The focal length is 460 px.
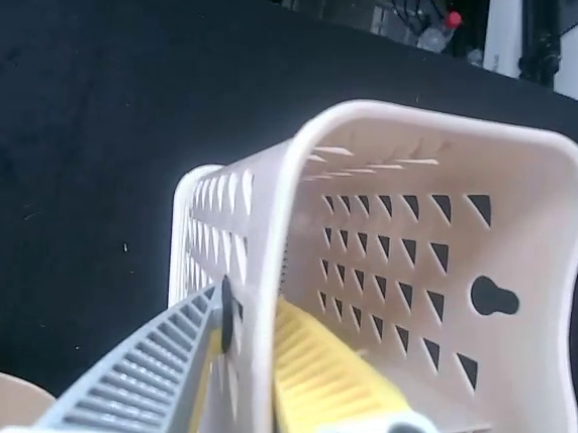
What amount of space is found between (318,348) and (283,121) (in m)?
0.25

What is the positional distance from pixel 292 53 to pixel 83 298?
0.22 m

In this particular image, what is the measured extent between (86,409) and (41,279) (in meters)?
0.22

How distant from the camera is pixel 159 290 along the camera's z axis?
0.28 meters

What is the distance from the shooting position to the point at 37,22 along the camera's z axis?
1.008ft

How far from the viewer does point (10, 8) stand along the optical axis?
30.6 centimetres

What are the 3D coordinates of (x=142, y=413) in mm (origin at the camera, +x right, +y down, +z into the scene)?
(-25, 34, 78)

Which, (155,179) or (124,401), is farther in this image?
(155,179)

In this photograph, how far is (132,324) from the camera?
0.27 metres

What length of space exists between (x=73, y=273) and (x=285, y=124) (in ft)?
0.55

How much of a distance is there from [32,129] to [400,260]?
242 millimetres

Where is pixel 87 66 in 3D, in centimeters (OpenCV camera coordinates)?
(-13.4, -10.0, 30.4)

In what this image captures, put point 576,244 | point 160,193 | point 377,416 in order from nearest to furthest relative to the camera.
point 377,416
point 576,244
point 160,193

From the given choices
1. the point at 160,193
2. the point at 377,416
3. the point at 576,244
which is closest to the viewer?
the point at 377,416

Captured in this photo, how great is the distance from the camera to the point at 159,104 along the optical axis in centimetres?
30.6

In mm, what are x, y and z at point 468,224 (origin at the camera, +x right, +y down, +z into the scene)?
(54, 2, 140)

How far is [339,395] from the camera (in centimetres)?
8.1

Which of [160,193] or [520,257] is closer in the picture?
[520,257]

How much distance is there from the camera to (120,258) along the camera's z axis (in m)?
0.28

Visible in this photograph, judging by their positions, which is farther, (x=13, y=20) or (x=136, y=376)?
(x=13, y=20)

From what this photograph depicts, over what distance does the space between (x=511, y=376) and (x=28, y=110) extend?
0.30 metres

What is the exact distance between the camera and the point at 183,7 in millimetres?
330

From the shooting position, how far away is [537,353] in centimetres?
11.5
